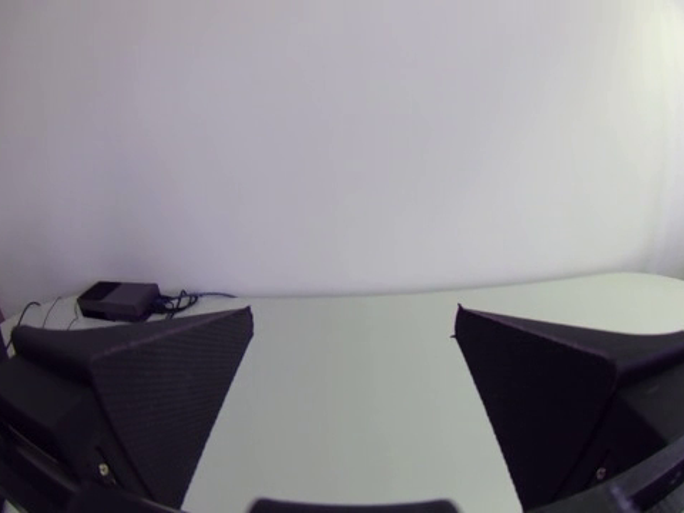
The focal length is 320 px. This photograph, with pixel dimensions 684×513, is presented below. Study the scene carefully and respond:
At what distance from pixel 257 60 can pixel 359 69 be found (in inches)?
8.41

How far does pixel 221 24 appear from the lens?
1.719ft

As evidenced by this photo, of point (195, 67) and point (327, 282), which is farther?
point (327, 282)

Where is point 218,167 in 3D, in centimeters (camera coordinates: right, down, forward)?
(-27.3, -19.2, 65.9)

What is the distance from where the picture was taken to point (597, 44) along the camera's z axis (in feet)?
1.57

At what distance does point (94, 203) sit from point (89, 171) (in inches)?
3.53

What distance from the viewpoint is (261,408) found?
45.7 cm

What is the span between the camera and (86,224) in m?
0.73

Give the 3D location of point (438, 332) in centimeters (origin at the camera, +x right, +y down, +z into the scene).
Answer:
(18.7, 15.1, 60.4)

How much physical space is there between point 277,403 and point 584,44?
1005mm

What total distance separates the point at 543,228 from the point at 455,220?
24.4cm

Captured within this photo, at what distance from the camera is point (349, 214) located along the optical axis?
2.278ft

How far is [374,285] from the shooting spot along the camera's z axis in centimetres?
76.3

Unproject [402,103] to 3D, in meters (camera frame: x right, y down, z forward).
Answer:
(0.121, -0.306, 0.591)

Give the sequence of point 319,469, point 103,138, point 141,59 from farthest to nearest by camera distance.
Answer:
1. point 103,138
2. point 141,59
3. point 319,469

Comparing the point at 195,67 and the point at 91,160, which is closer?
the point at 195,67

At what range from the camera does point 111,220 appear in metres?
0.72

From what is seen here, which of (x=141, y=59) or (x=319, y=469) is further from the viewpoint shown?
(x=141, y=59)

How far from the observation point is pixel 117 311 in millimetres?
654

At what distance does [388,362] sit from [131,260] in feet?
2.37

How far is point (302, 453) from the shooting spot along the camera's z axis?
0.38 metres

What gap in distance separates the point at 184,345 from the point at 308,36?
2.157 feet

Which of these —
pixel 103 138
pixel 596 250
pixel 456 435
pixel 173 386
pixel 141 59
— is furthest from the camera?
pixel 596 250
